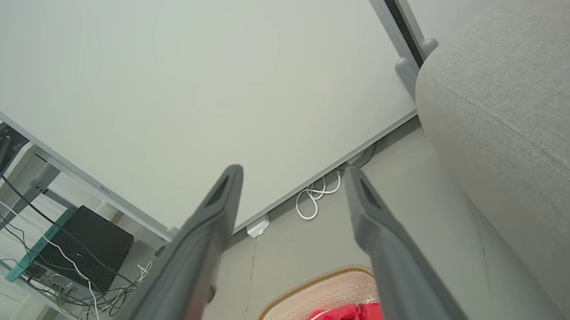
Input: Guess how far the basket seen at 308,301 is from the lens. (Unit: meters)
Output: Estimated at 0.505 m.
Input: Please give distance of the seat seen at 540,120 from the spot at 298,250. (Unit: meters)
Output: approx 0.697 m
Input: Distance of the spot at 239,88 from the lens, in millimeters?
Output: That's 703 mm.
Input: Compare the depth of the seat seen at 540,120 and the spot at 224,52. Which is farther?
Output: That would be the spot at 224,52.
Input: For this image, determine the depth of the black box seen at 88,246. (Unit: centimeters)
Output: About 177.9 cm from the camera.
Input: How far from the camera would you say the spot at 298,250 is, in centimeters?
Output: It's about 79.8 cm away.
